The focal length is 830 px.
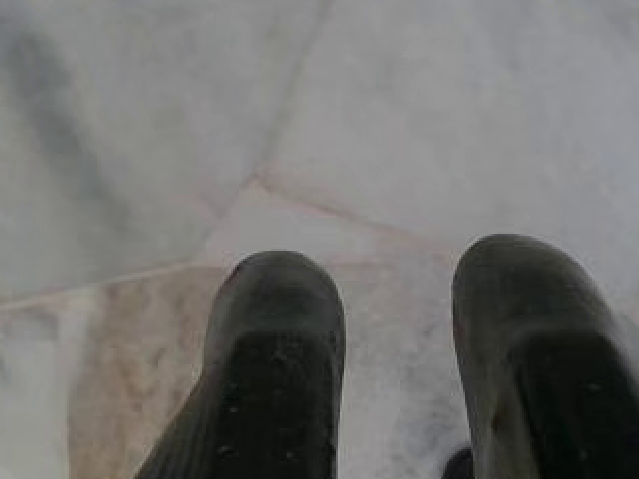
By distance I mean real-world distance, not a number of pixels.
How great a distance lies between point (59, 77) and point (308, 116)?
0.722 feet

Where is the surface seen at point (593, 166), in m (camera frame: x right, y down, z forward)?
(0.218, -0.058, 0.644)

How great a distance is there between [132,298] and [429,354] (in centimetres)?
25.1

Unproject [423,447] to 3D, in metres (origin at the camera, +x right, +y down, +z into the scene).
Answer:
(0.084, 0.167, 0.649)

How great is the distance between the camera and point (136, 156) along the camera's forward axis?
2.283 ft

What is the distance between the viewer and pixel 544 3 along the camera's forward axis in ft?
2.156

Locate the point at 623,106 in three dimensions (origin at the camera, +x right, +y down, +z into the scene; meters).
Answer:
(0.243, -0.106, 0.644)

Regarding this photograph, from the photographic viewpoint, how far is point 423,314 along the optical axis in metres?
0.655

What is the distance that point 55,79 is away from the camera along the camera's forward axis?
27.98 inches

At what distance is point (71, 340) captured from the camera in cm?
69.3

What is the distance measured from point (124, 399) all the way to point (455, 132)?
0.351 meters

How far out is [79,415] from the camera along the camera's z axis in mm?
689

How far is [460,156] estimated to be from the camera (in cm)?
65.9

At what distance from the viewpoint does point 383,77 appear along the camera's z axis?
26.41 inches

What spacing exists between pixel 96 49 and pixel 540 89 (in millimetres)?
376

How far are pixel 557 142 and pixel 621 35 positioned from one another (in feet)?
0.329

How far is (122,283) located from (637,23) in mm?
472

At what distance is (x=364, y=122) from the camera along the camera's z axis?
0.671 meters
